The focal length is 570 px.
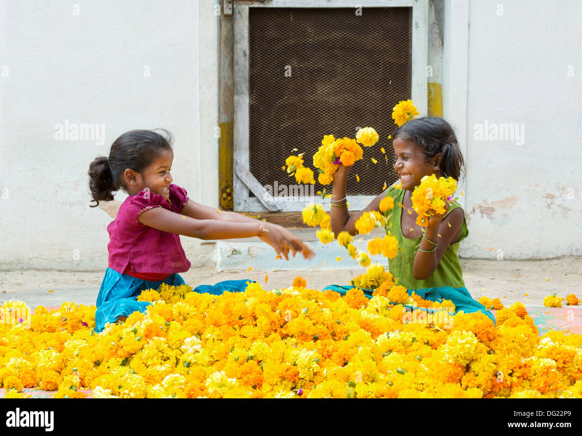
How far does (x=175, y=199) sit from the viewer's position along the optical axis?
3126 millimetres

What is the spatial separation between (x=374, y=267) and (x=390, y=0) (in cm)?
361

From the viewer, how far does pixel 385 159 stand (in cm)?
599

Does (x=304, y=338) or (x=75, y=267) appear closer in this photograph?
(x=304, y=338)

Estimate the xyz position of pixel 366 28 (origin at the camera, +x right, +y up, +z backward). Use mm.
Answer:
(758, 1899, -5704)

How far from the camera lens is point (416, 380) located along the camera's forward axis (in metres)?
2.04

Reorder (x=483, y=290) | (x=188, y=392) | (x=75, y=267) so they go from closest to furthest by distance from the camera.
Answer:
(x=188, y=392)
(x=483, y=290)
(x=75, y=267)

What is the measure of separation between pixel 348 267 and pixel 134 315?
322 cm

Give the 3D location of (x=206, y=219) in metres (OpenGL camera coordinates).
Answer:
(-0.44, -0.01, -2.93)

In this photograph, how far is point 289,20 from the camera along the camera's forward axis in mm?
5595

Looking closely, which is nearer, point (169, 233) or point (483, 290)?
point (169, 233)

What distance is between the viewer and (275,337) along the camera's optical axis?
2251mm

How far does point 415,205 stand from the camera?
235 cm

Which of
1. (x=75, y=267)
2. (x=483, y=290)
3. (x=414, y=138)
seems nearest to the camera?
(x=414, y=138)

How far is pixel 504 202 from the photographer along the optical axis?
18.9ft

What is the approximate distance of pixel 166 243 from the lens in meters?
2.91

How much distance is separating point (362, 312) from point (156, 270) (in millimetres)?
1038

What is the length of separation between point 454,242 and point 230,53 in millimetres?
3460

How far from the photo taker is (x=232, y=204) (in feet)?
18.5

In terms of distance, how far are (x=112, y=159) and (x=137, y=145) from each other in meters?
0.19

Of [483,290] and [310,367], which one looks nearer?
[310,367]

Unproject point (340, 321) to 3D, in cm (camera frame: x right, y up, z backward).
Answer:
(22, -45, -249)
